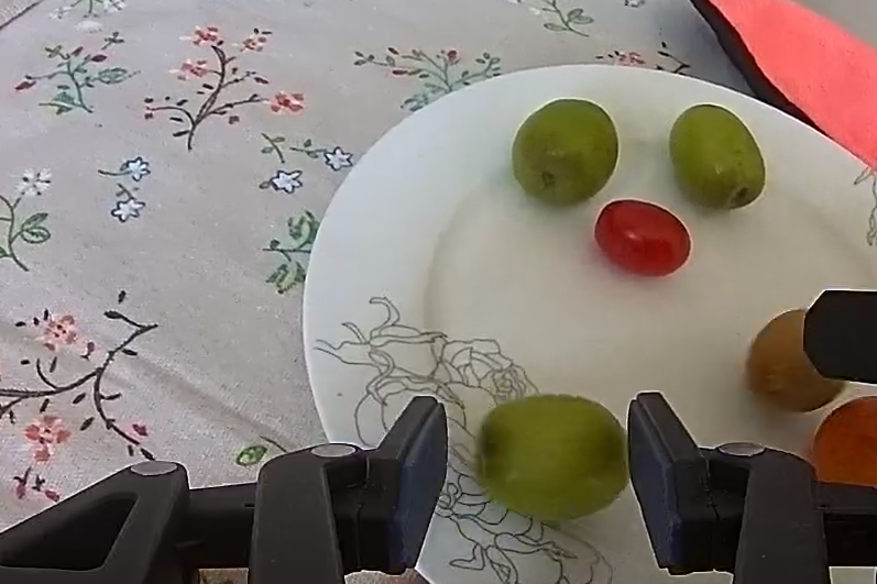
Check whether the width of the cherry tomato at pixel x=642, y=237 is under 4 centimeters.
yes

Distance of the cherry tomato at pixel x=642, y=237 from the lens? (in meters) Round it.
Somewhere near 0.23 meters.

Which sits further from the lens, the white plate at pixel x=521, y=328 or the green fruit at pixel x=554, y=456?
Probably the white plate.

